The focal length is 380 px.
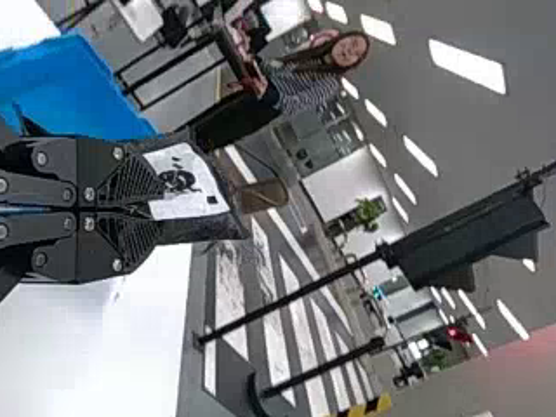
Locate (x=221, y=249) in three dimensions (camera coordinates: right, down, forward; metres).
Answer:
(-0.467, 0.338, 3.136)

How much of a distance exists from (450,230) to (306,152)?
491.5 centimetres

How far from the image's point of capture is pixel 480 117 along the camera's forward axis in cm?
374.0

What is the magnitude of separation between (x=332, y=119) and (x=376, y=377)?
185.97 inches

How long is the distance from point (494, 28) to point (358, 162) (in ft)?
12.440

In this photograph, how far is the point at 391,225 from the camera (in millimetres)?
6954

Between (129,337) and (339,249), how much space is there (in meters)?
6.807

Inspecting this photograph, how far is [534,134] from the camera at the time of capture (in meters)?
3.100

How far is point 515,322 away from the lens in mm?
5567

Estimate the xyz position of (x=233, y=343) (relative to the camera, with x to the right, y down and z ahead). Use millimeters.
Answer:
(-291, 886, 2485)

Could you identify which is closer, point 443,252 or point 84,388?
point 84,388

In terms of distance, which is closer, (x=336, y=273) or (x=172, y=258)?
(x=172, y=258)

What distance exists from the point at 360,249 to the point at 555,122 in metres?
4.587

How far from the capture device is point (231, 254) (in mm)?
3305

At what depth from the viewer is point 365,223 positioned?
22.753 feet

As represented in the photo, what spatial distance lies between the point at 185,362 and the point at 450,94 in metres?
3.761

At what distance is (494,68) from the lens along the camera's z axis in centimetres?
311.0

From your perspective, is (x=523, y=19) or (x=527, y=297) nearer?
(x=523, y=19)

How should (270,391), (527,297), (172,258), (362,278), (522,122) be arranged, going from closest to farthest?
(172,258) < (270,391) < (522,122) < (527,297) < (362,278)

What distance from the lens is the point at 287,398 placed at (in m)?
2.870

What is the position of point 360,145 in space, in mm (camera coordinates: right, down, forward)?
(1445, -1114, 6589)

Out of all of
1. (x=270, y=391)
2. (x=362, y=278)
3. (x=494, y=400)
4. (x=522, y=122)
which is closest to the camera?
(x=494, y=400)

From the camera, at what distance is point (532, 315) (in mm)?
4946
